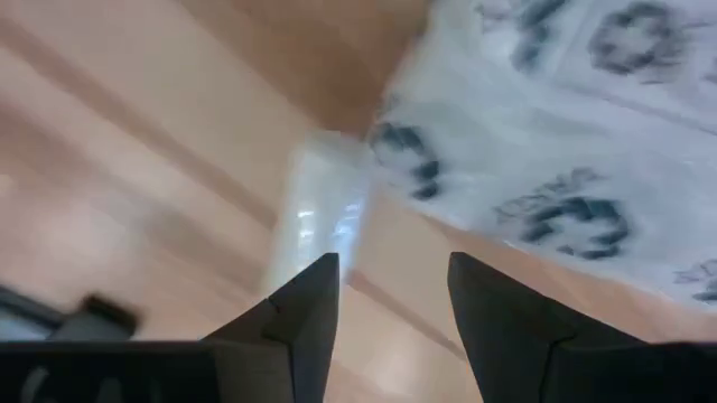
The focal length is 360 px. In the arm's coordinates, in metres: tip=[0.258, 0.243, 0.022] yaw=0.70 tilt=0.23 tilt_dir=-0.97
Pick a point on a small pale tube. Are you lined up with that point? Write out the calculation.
Small pale tube: pixel (319, 218)
Spot straight below the gripper: (388, 206)
Gap right in the image ≈ -0.026 m
Gap up in the image ≈ -0.004 m
Image right, in the arm's axes = (cos(yaw), sin(yaw)) = (cos(0.70), sin(0.70)) = (0.765, 0.644)
Image up, in the arm's axes = (-sin(yaw), cos(yaw)) = (-0.644, 0.765)
Move = gap right × image right + gap up × image up = -0.026 × (0.765, 0.644) + (-0.004) × (-0.644, 0.765) = (-0.017, -0.020) m
New position = tip + move = (0.258, 0.243) + (-0.017, -0.020) = (0.241, 0.223) m
Distance to move = √((-0.017)² + (-0.020)²) = 0.026 m
Lined up (within 0.02 m)? 0.026 ≥ 0.02, so no
